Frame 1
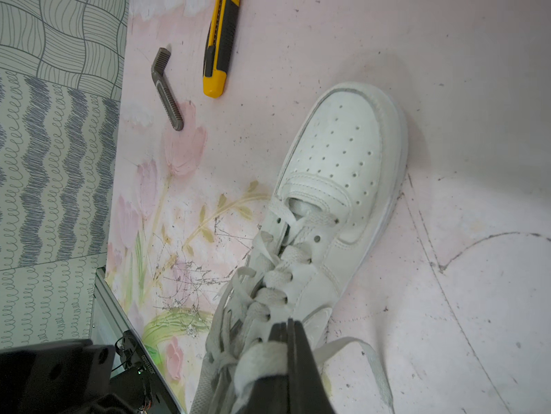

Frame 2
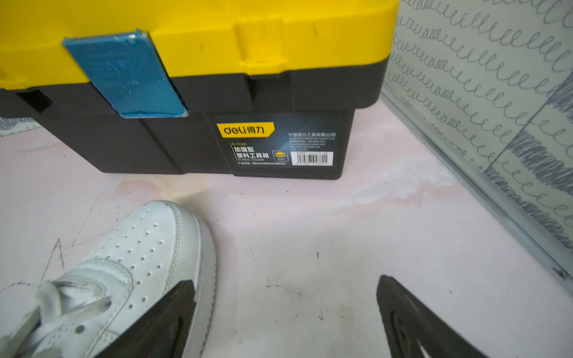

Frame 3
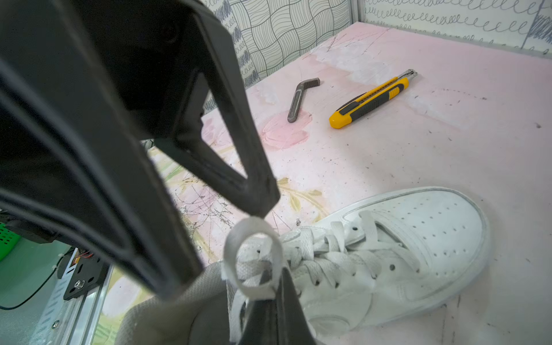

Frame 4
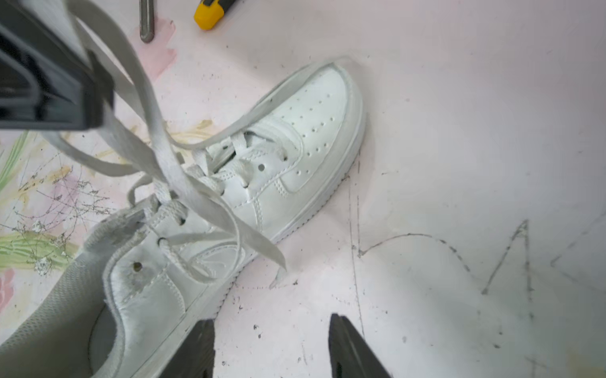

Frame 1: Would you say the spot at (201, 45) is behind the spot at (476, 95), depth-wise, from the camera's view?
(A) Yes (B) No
(A)
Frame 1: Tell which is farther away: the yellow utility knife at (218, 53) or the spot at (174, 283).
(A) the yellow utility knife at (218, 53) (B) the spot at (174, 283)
(B)
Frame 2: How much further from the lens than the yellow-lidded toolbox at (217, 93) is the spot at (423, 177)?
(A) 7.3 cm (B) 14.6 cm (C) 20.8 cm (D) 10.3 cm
(A)
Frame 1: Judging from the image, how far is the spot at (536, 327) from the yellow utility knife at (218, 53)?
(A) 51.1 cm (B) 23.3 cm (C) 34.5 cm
(C)
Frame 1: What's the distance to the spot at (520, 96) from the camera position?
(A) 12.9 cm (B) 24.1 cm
(A)
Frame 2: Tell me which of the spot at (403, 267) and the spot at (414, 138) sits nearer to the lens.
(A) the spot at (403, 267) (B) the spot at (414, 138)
(A)
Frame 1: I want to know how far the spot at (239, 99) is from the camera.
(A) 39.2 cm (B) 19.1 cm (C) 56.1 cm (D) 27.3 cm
(D)
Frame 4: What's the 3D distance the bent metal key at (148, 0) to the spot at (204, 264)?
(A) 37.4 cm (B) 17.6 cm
(A)
